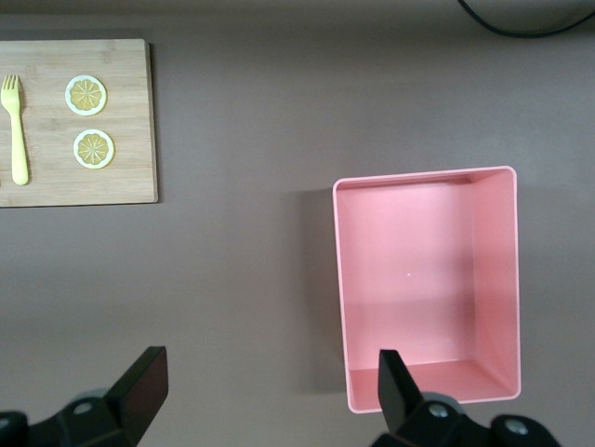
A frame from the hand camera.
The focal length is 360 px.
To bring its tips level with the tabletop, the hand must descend 40.4 cm.
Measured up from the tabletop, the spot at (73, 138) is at 1.6 cm.
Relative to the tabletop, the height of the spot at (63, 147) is 1.7 cm.
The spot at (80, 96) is 1.7 cm above the tabletop.
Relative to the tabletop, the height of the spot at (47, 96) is 1.6 cm.
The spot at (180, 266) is 0.0 cm above the tabletop.
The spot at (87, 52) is 1.5 cm above the tabletop.
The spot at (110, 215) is 0.0 cm above the tabletop.
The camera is 56.2 cm above the tabletop.
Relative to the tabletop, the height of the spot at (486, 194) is 3.7 cm.
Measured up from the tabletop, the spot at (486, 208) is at 3.6 cm.
